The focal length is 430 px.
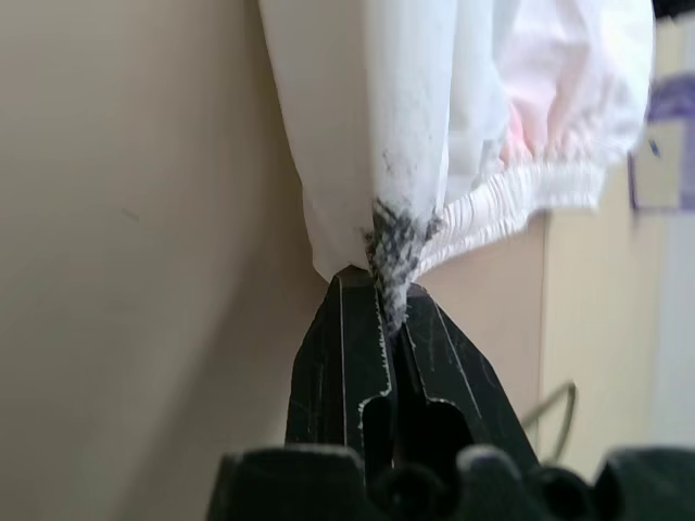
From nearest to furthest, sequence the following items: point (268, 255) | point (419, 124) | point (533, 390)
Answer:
point (419, 124) → point (268, 255) → point (533, 390)

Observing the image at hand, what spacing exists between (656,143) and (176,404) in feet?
1.40

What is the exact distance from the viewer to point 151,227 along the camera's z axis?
7.8 centimetres

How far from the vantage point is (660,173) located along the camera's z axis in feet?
1.21

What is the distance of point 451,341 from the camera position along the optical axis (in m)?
0.07

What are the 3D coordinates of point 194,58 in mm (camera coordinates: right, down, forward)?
(-27, -37, 79)

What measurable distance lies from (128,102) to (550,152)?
0.14 m

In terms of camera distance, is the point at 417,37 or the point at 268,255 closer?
the point at 417,37

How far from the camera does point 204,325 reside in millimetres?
86

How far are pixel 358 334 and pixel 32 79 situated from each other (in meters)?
0.06

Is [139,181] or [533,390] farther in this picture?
[533,390]

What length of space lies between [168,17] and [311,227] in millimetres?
45

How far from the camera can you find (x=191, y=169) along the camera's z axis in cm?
8.2

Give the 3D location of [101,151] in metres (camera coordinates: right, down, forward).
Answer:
(-0.040, -0.018, 0.072)

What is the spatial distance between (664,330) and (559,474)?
2.061 ft

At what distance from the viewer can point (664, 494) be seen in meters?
0.04

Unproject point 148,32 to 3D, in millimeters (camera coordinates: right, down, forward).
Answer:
(-33, -39, 73)

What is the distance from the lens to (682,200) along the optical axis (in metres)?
0.37

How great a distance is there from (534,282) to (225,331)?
0.19 metres

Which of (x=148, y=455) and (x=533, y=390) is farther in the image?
(x=533, y=390)

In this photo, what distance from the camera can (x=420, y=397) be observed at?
61 mm

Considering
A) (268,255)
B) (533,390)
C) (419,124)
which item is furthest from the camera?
(533,390)

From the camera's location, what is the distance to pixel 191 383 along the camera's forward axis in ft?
0.28
